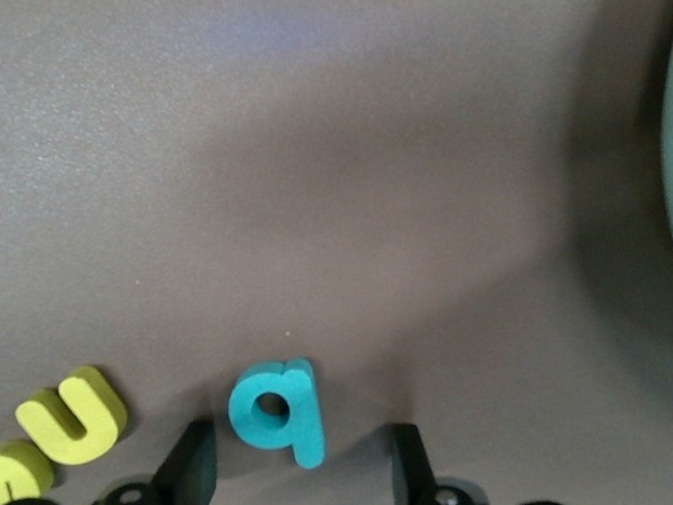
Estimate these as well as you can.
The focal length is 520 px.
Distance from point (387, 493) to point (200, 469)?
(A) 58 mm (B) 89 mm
A
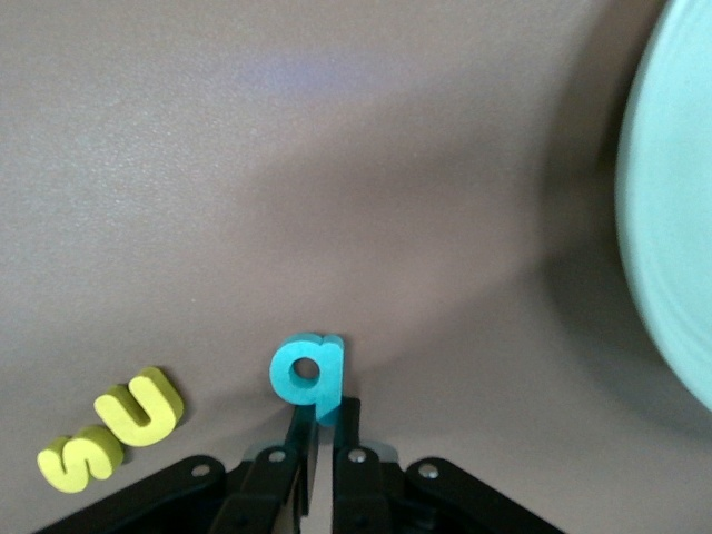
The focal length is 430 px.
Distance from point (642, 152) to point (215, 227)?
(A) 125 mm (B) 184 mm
A
